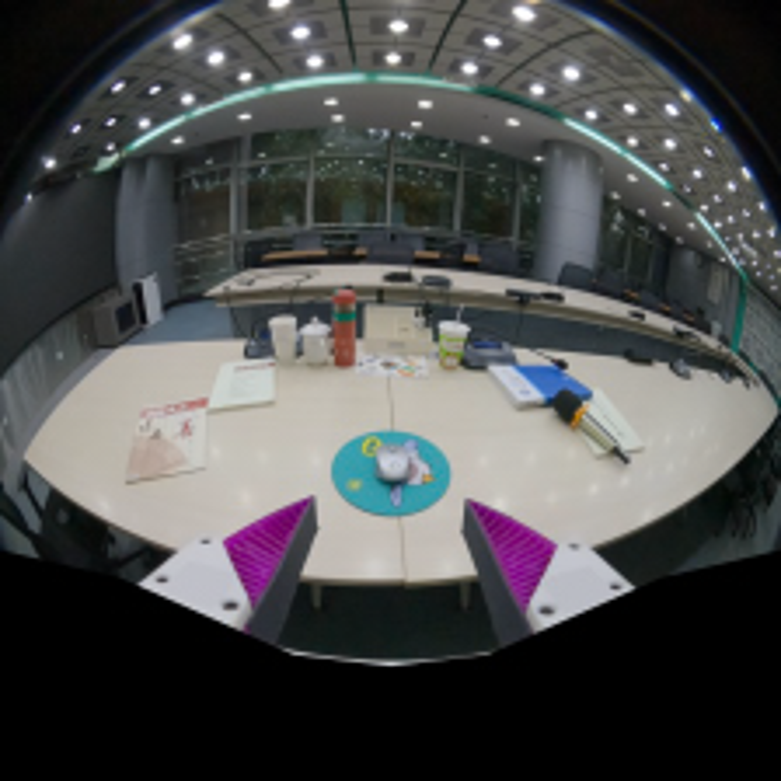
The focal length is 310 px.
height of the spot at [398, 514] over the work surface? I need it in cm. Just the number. 0.0
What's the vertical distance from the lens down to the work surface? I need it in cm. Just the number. 42.0
